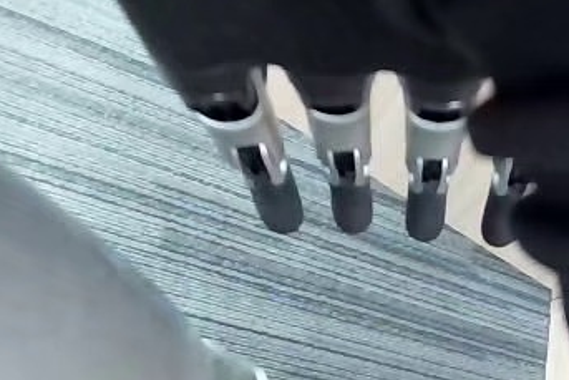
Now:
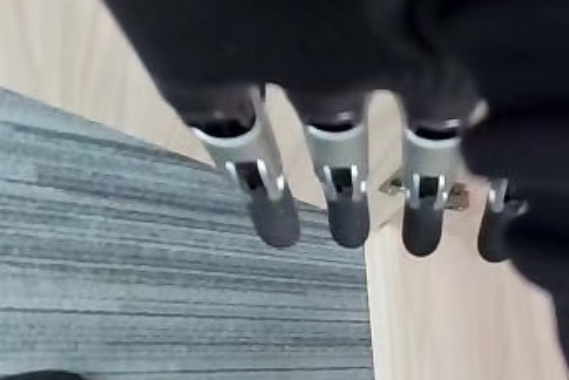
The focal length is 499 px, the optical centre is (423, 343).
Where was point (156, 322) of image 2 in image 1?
[335, 360]
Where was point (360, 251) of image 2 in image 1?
[545, 325]
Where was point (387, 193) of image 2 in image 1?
out of view
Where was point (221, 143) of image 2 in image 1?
on the gripper
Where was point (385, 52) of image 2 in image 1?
on the gripper
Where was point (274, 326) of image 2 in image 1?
out of view
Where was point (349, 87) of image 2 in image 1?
on the gripper
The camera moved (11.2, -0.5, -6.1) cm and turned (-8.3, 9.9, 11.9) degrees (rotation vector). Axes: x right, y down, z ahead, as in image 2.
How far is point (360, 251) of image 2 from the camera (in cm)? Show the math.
Same point in image 1: (545, 325)
Lens distortion: small
Corrected for the turn = (545, 325) rotated by (8.3, -9.9, -11.9) degrees = (445, 238)
Disparity in x = 445 - 360 = 85 px
Pixels from centre = 445 - 423 = 22 px
Depth = (focal length × move right - pixels from centre × move ahead) / disparity = (499 × 11.2 - 22 × (-6.1)) / 85 = (5588.8 - (-134.2)) / 85 = 5723 / 85 = 67.3 cm
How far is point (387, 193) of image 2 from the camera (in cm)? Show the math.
Same point in image 1: out of view, so can't triangulate
Estimated depth ≈ 56.3 cm
